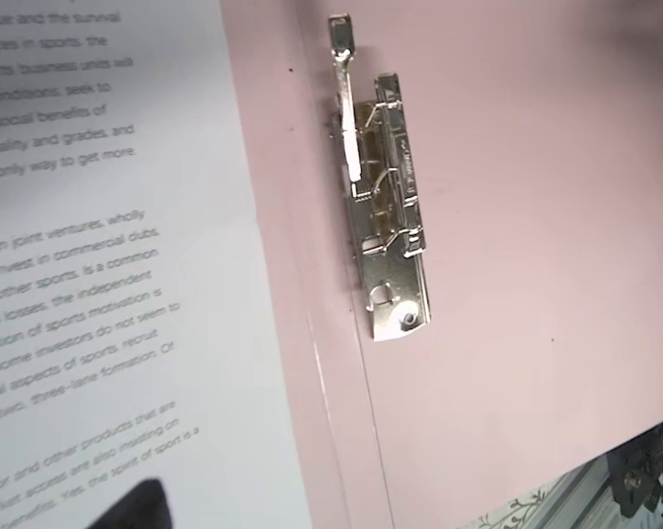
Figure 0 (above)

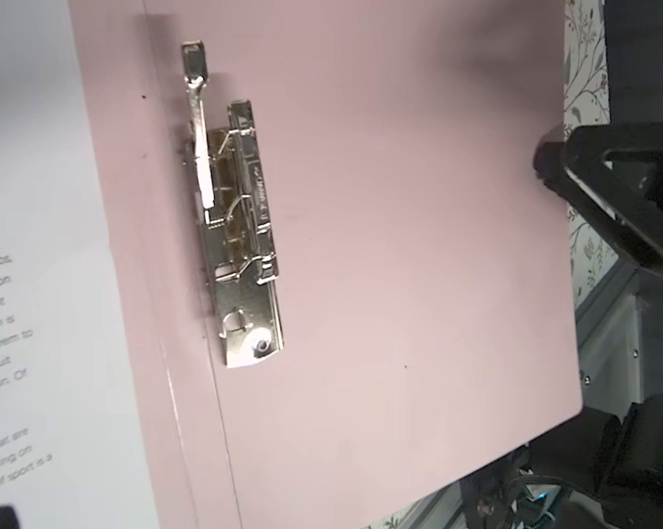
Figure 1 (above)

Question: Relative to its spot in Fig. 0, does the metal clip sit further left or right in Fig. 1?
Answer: left

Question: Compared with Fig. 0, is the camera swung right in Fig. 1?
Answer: yes

